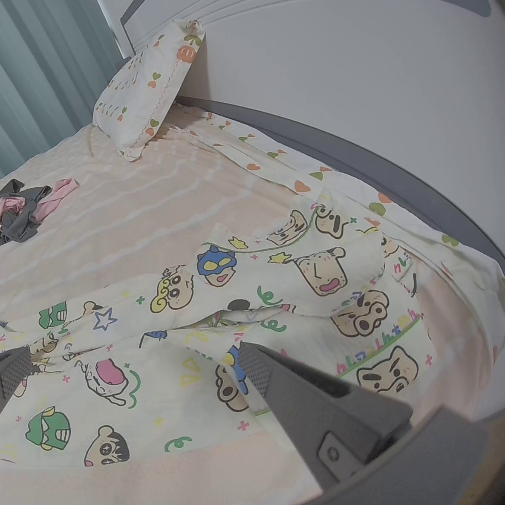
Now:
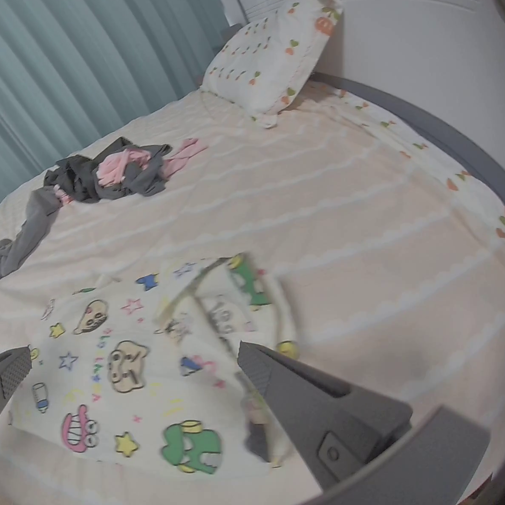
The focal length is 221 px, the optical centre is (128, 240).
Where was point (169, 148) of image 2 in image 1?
[49, 189]
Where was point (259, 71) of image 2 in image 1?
[126, 107]
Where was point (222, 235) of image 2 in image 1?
[68, 276]
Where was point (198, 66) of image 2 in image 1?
[94, 100]
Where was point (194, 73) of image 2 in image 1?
[91, 106]
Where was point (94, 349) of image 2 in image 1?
out of view
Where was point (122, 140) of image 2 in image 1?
[13, 182]
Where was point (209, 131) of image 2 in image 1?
[83, 169]
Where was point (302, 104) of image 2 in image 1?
[167, 133]
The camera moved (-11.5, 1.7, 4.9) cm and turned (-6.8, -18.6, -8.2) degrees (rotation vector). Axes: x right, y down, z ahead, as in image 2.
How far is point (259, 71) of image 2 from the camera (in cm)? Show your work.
Same point in image 1: (126, 107)
Lens distortion: too large to triangulate
Depth ~ 42.6 cm
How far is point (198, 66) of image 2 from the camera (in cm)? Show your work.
Same point in image 1: (94, 100)
Lens distortion: too large to triangulate
Depth ~ 117.9 cm
